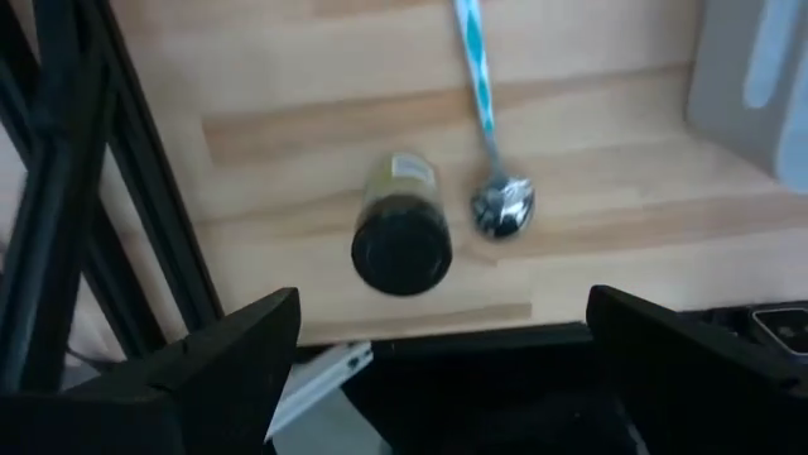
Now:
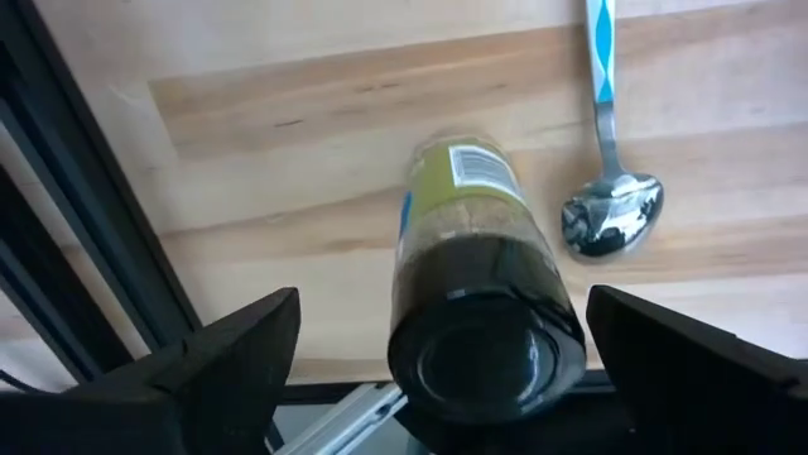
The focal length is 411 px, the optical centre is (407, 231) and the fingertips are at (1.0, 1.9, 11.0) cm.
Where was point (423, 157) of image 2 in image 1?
[378, 165]
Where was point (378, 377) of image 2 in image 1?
[349, 338]
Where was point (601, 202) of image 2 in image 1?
[497, 197]
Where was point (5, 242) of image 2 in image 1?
[93, 237]
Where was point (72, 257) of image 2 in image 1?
[126, 241]
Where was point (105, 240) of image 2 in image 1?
[163, 230]
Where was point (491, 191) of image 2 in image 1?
[413, 177]
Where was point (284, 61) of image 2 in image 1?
[289, 105]
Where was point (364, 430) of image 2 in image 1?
[336, 378]
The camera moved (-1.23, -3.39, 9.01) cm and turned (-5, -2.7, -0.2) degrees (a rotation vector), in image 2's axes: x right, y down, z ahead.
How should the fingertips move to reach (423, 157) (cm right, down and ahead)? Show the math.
Same point in image 1: (378, 165)
Lens distortion: small
Without the rotation = (378, 165) rotated by (5, 2.7, 0.2) degrees = (397, 128)
Parallax in y = 128 - 157 = -29 px
Pixels from centre = 128 - 231 = -103 px
Depth = (focal length * move down - pixels from centre * move ahead) / parallax = (411 * (-3.39) - (-103) * 9.01) / (-29) = (-1393.29 - (-928.03)) / (-29) = -465.26 / (-29) = 16.0 cm
Right of the camera = (x - centre x) * depth / focal length = (423 - 407) * 16.0 / 411 = 0.6 cm
Down from the camera = (y - centre y) * depth / focal length = (157 - 231) * 16.0 / 411 = -2.9 cm
From the fingertips = (right, down, depth) - fingertips = (0.6, -2.9, 16.0) - (1.0, 1.9, 11.0) = (-0.4, -4.8, 5.0) cm
Would the fingertips close on that exact spot? no
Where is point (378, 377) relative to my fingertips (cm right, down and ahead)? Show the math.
Same point in image 1: (349, 338)
Lens distortion: small
Without the rotation = (349, 338) rotated by (5, 2.7, 0.2) degrees = (369, 300)
Parallax in y = 300 - 377 = -77 px
Pixels from centre = 300 - 231 = 69 px
Depth = (focal length * move down - pixels from centre * move ahead) / parallax = (411 * (-3.39) - 69 * 9.01) / (-77) = (-1393.29 - 621.69) / (-77) = -2014.98 / (-77) = 26.2 cm
Right of the camera = (x - centre x) * depth / focal length = (378 - 407) * 26.2 / 411 = -1.8 cm
Down from the camera = (y - centre y) * depth / focal length = (377 - 231) * 26.2 / 411 = 9.3 cm
From the fingertips = (right, down, depth) - fingertips = (-1.8, 9.3, 26.2) - (1.0, 1.9, 11.0) = (-2.8, 7.4, 15.2) cm
Would the fingertips close on that exact spot? no
